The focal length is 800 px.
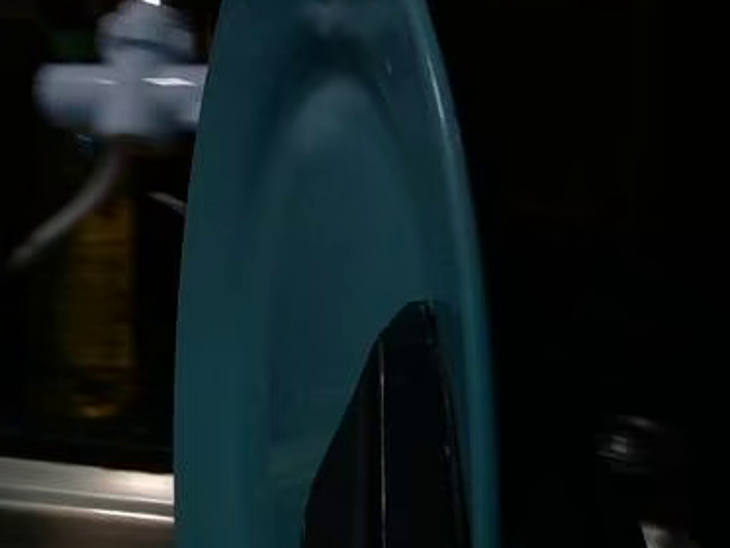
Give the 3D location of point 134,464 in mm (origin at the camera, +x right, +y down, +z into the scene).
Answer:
(-131, 107, 459)

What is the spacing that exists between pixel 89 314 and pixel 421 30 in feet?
1.564

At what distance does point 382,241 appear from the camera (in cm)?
14.1

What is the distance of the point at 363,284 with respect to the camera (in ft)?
0.489

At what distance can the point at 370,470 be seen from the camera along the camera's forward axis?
0.076 m

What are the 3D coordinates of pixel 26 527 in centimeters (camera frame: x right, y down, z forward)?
(-18.9, 14.1, 45.5)

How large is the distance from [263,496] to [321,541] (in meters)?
0.130

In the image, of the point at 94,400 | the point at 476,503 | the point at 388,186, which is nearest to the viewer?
the point at 476,503

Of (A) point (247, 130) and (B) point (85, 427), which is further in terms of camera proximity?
(B) point (85, 427)

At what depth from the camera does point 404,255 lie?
13.2cm

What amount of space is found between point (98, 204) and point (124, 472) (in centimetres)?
15.4

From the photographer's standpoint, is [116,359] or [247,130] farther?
[116,359]

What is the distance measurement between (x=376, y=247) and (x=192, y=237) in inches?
3.48

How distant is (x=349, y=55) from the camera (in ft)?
0.489

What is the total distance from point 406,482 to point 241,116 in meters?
0.143

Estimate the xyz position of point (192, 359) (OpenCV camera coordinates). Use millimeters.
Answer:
(-47, 23, 219)

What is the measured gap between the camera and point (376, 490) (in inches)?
2.92

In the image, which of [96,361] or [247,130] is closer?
[247,130]

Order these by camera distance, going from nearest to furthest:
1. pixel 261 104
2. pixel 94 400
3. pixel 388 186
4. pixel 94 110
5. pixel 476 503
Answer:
pixel 476 503 → pixel 388 186 → pixel 261 104 → pixel 94 110 → pixel 94 400

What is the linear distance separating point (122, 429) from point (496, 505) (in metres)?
0.450

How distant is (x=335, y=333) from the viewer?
6.39 inches

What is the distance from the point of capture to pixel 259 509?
7.96 inches

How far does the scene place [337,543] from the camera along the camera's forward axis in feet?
0.242
